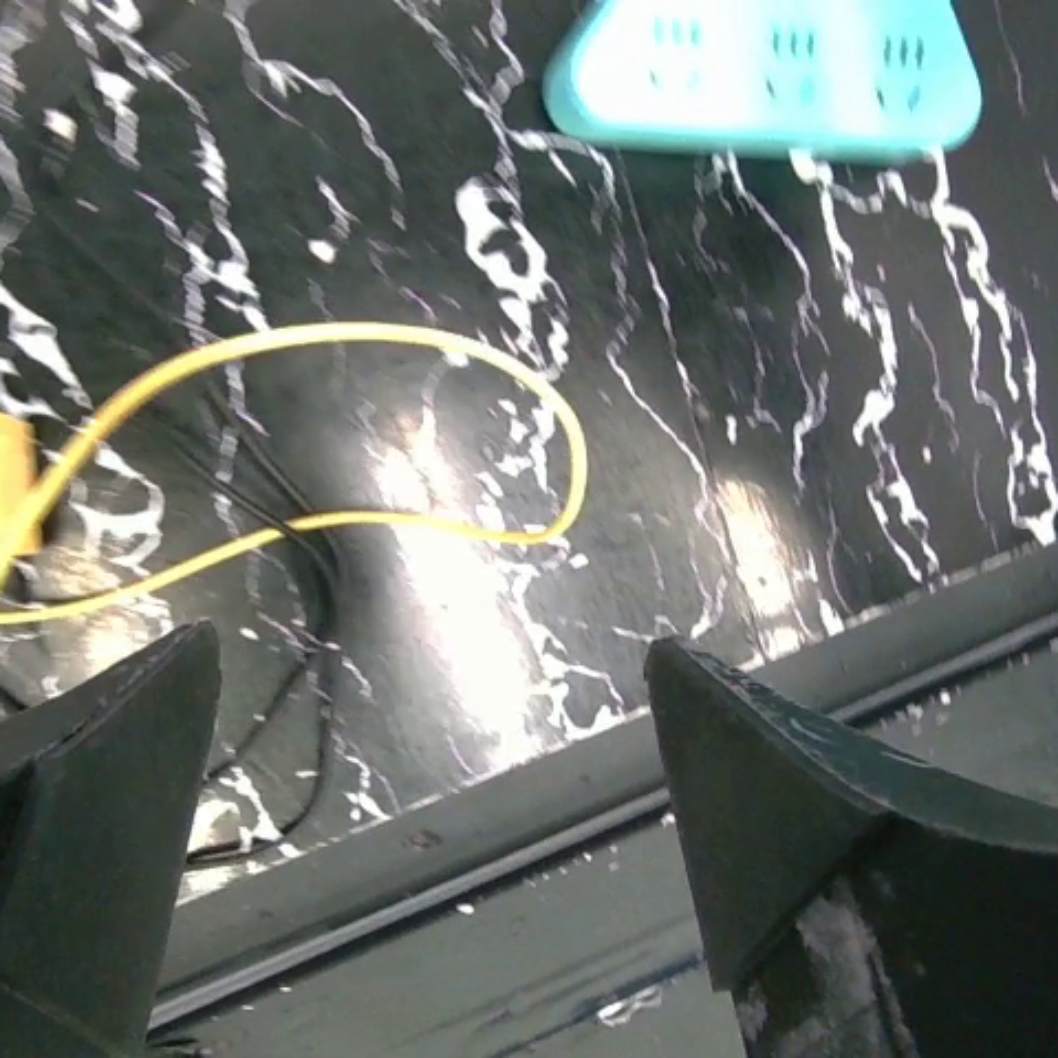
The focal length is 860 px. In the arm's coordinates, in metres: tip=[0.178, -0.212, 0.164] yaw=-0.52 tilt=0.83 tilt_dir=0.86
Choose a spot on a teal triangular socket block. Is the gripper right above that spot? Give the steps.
Teal triangular socket block: at (836, 78)
Spot straight below the gripper: (352, 565)
Gap right in the image ≈ 0.158 m
Gap up in the image ≈ 0.167 m
Image right, in the arm's axes = (cos(yaw), sin(yaw)) = (cos(-0.52), sin(-0.52)) = (0.868, -0.497)
Image up, in the arm's axes = (-sin(yaw), cos(yaw)) = (0.497, 0.868)
Move = gap right * image right + gap up * image up = 0.158 * (0.868, -0.497) + 0.167 * (0.497, 0.868) = (0.220, 0.066) m
New position = tip + move = (0.178, -0.212) + (0.220, 0.066) = (0.398, -0.146) m
Distance to move = sqrt(0.220^2 + 0.066^2) = 0.230 m
Lined up (within 0.02 m)? 0.230 >= 0.02, so no
